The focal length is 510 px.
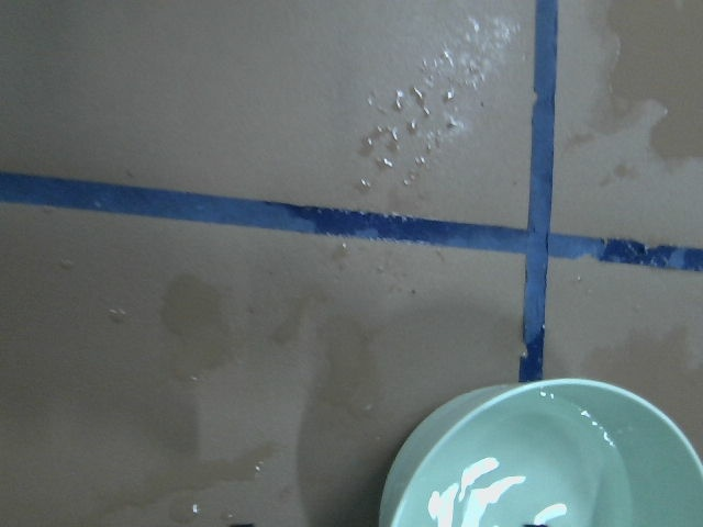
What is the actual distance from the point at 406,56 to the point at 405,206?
5.8 cm

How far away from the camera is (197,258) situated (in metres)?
0.179

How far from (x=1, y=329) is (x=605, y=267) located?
0.226 m

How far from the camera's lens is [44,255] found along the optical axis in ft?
0.554

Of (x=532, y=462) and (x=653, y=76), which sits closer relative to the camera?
(x=532, y=462)

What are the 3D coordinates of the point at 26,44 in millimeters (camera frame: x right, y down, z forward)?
(-108, -74, 169)

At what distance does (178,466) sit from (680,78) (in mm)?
258

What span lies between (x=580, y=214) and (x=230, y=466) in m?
0.168

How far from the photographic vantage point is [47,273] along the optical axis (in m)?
0.169

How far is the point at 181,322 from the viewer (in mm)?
177

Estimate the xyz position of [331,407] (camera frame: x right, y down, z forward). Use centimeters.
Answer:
(-0.8, 5.2, 18.7)

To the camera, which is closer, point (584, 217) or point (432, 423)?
point (432, 423)

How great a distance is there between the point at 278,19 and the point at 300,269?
0.092m

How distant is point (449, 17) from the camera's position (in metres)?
0.200

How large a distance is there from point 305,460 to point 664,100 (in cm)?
21.1

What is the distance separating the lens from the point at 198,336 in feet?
0.585

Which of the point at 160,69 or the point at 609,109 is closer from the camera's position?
the point at 160,69

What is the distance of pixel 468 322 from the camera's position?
19.9cm

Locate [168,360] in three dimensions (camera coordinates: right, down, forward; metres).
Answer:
(-0.063, 0.032, 0.176)

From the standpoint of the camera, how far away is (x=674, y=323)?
0.720ft

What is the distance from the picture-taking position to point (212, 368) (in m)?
0.179
